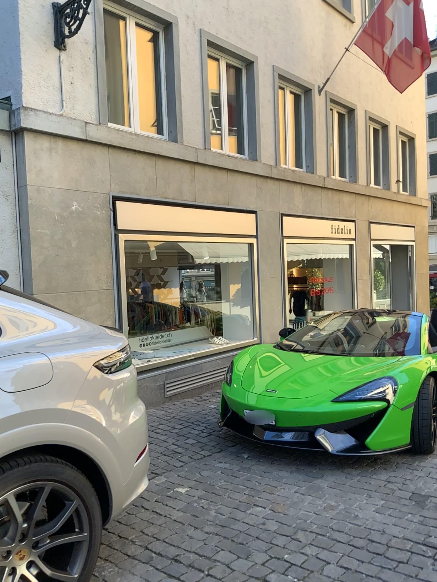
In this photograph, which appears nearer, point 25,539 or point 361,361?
point 25,539

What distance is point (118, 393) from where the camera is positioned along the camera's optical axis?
93.0 inches

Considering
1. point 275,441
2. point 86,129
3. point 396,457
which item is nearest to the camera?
point 396,457

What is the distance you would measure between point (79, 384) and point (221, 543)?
1213mm

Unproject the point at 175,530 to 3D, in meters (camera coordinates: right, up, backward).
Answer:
(-0.24, -1.39, -2.76)

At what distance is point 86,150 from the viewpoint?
4.82 meters

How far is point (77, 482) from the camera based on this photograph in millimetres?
2061

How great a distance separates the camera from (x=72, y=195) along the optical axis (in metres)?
4.78

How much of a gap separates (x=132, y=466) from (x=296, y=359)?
2.43 meters

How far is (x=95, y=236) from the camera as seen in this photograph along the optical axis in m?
4.95

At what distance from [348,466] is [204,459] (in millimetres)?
1121

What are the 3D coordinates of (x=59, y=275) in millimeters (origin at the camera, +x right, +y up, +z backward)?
(-1534, 92, -4703)

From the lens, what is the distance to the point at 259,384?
13.6 ft

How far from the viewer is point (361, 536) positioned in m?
2.61

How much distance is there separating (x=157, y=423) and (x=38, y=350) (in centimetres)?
297

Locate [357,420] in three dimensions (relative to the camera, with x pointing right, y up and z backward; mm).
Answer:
(1080, -1052, -3752)

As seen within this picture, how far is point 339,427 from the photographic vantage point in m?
3.84

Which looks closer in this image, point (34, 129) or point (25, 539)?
point (25, 539)

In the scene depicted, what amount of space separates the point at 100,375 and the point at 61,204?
286 cm

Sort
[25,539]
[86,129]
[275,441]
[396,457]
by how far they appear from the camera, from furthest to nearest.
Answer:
[86,129] > [275,441] > [396,457] > [25,539]

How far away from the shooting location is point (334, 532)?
8.79ft

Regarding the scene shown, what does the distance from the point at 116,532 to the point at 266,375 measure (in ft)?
6.29
